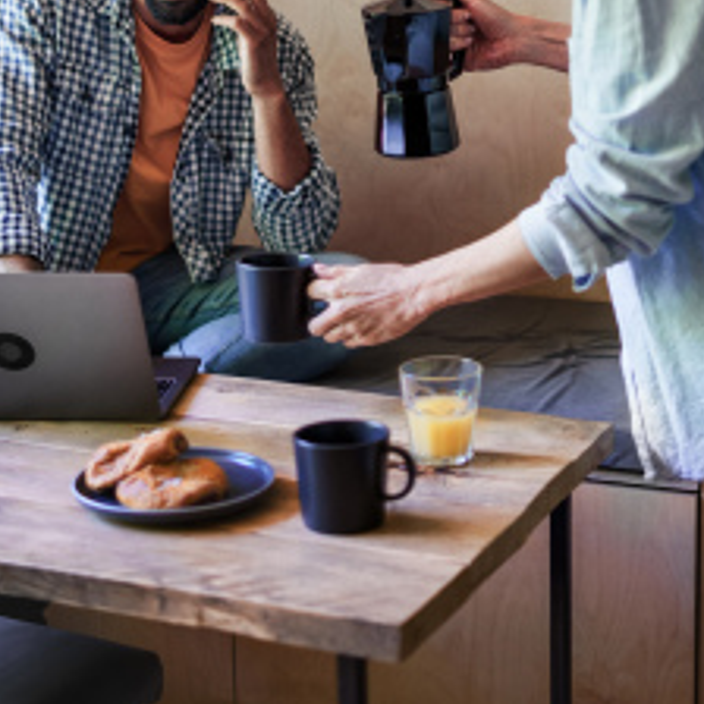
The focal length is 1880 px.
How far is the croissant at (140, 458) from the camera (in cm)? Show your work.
Edge pixels: (83, 480), (183, 433)
True size ≈ 10.1 cm
Apparent size = sqrt((183 - 83)^2 + (480 - 433)^2) = 110 px
Distance = focal length * true size / apparent size = 1880 * 10.1 / 110 = 172.6 cm
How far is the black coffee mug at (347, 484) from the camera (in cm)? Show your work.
Edge pixels: (296, 477), (417, 477)
True size ≈ 10.2 cm
Apparent size = 417 - 296 = 121 px
Distance = focal length * true size / apparent size = 1880 * 10.2 / 121 = 158.5 cm
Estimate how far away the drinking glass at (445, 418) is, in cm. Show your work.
Edge pixels: (440, 355), (440, 469)
True size ≈ 10.8 cm
Apparent size = 469 - 355 = 114 px
Distance = focal length * true size / apparent size = 1880 * 10.8 / 114 = 178.1 cm
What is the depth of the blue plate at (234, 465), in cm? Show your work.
Edge pixels: (85, 508), (273, 467)
True size ≈ 17.1 cm
Apparent size = sqrt((273 - 85)^2 + (508 - 467)^2) = 192 px
Distance = focal length * true size / apparent size = 1880 * 17.1 / 192 = 167.4 cm
